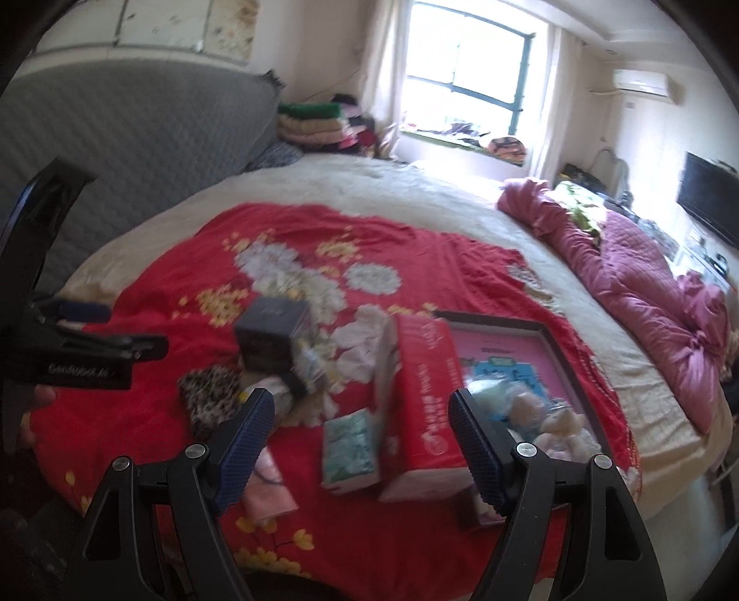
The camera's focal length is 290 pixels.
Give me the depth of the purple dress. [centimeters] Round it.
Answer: Not visible
the depth at the tissue pack at (351, 448) (centimeters)? Round it.
Answer: 23
Give the pixel coordinates of the pink-lined tray.
Answer: (503, 342)
What distance separates the leopard cloth from the camera (centimeters)? Round it.
Answer: 28
